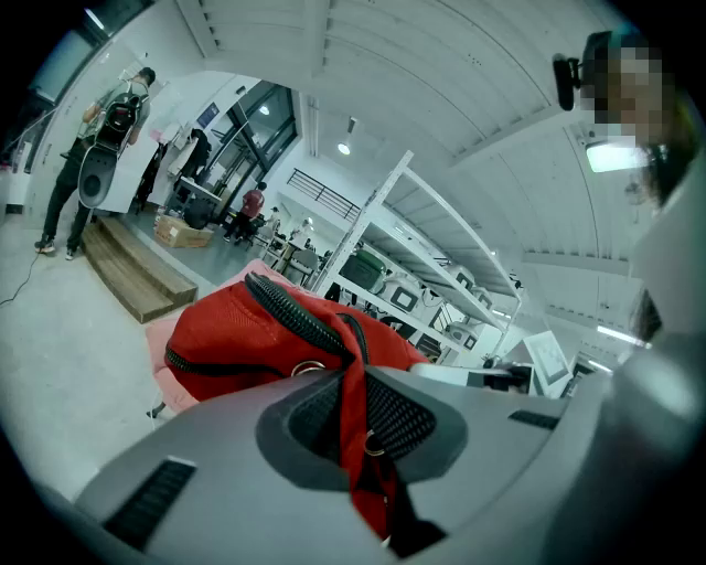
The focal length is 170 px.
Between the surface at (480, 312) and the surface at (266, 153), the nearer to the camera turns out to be the surface at (480, 312).
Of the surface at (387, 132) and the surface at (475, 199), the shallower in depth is the surface at (475, 199).
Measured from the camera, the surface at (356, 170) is 5.79 m away.
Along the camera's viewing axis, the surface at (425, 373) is 0.14 m out.
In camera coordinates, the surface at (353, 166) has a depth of 5.62 m.
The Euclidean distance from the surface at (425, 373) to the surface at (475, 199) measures 2.63 m.
